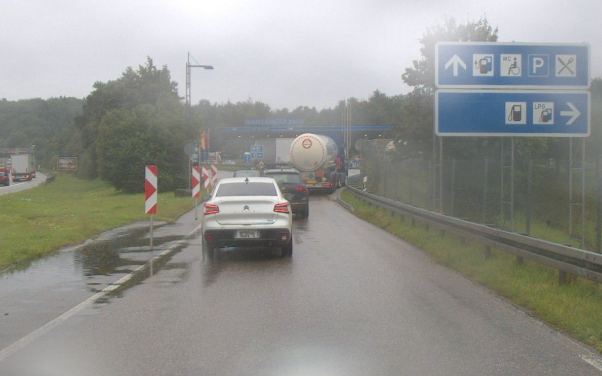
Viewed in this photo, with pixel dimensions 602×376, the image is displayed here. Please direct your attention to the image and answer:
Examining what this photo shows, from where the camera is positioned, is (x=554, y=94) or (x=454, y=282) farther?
(x=554, y=94)

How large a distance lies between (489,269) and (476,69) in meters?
11.5

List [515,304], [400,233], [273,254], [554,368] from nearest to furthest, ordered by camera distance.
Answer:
[554,368]
[515,304]
[273,254]
[400,233]

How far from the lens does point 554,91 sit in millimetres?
23555

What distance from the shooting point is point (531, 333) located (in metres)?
8.21

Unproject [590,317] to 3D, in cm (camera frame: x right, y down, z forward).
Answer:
(317, 136, 898)

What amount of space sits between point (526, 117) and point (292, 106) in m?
23.0

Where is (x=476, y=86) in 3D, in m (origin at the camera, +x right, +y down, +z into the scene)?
(5.03, -2.77, 23.48)

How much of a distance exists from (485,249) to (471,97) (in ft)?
28.9

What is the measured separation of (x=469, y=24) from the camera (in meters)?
45.0

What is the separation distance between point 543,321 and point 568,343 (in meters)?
1.17

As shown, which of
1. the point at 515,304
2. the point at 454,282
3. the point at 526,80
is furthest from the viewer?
the point at 526,80

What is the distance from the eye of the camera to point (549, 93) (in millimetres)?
23551

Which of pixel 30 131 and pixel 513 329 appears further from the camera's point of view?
pixel 513 329

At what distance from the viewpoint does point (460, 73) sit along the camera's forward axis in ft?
76.9

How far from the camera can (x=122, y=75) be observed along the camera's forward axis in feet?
261

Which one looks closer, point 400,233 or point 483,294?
point 483,294

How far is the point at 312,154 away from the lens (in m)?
45.3

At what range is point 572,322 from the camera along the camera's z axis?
29.2 ft

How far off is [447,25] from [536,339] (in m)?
37.1

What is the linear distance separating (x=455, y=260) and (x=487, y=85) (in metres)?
9.77

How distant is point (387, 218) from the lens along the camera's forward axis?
26.3 m

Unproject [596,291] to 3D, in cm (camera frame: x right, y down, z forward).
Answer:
(376, 126, 1044)
